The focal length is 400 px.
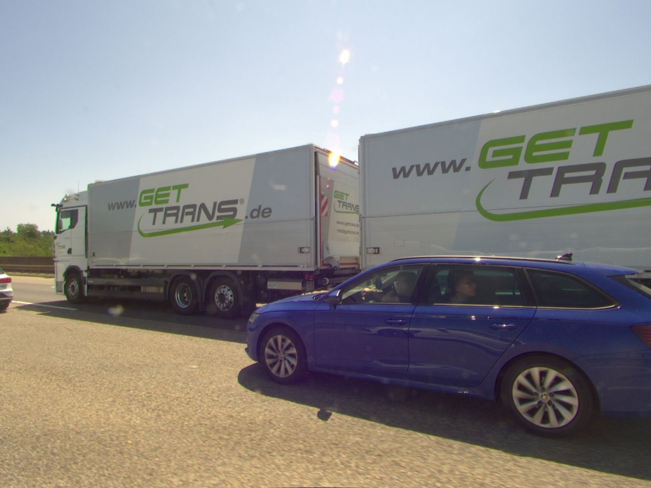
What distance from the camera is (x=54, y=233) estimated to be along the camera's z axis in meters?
13.1

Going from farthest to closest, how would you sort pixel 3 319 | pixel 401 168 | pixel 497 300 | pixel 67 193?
pixel 67 193 → pixel 3 319 → pixel 401 168 → pixel 497 300

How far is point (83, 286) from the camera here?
12.2 meters

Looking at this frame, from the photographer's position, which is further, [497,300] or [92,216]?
[92,216]

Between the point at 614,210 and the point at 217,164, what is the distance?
7.69 metres

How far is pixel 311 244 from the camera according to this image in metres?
8.13

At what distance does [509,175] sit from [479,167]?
0.46 meters

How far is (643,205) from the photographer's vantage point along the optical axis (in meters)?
5.46

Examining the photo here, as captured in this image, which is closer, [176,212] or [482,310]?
[482,310]

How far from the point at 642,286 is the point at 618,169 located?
2733mm

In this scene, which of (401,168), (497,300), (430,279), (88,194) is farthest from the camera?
(88,194)

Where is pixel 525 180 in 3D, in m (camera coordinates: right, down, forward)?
(3.04, -0.92, 6.18)

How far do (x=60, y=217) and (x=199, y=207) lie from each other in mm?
6556

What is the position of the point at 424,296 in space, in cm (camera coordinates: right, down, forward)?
(97, 50, 393)

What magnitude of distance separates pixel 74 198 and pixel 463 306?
521 inches

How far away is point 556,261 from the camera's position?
438cm

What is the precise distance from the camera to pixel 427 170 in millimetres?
6935

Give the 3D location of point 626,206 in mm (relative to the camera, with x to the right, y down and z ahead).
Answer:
(4089, -487, 5543)

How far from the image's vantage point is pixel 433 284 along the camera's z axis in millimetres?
3930

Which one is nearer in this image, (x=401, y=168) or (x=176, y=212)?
(x=401, y=168)

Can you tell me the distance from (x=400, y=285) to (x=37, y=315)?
32.6ft

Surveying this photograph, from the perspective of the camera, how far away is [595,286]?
3.30 m

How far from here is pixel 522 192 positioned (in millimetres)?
6194
